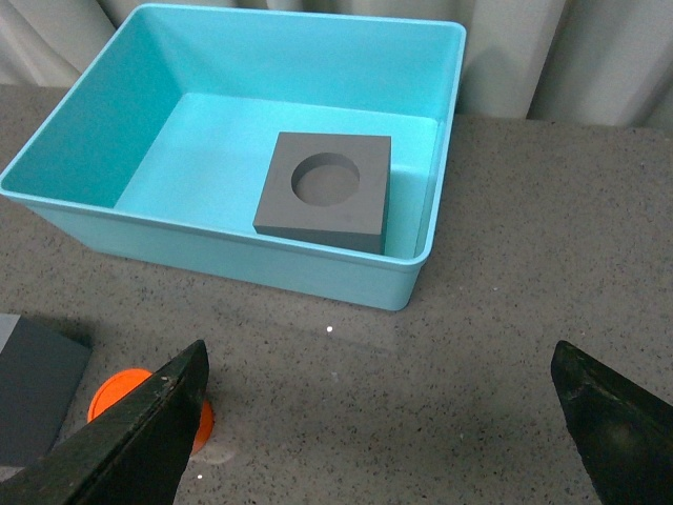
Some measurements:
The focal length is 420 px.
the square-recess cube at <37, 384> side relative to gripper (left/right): left
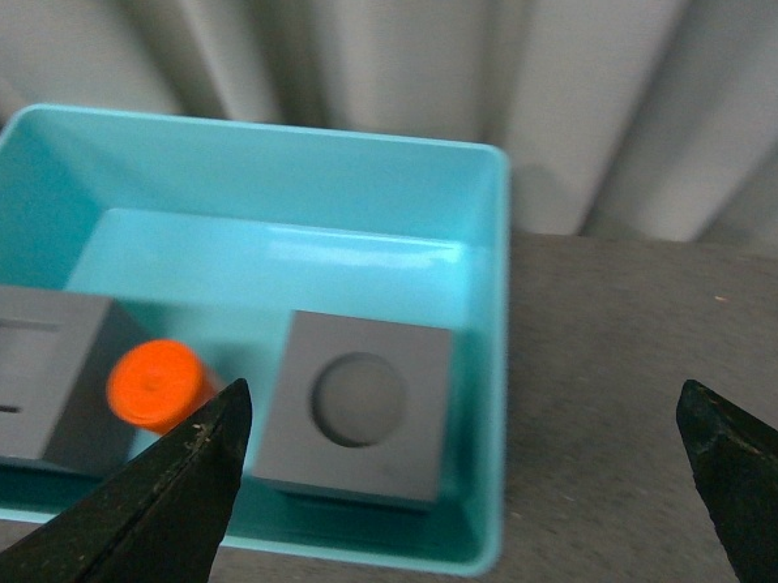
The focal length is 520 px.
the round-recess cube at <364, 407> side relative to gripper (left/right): left
